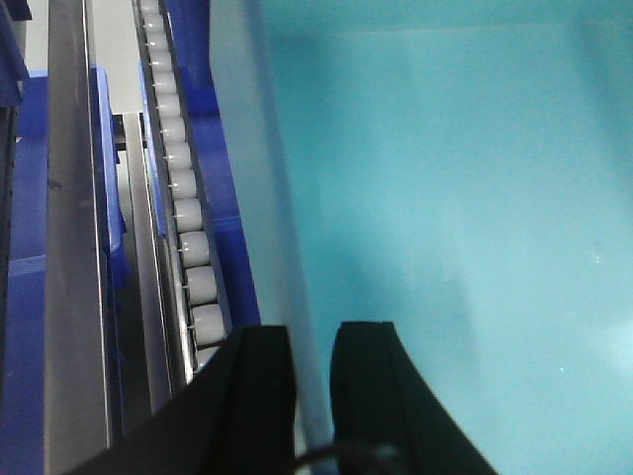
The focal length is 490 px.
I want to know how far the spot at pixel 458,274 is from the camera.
8.6 in
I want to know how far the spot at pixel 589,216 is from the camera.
9.3 in
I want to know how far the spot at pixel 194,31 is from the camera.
17.9 in
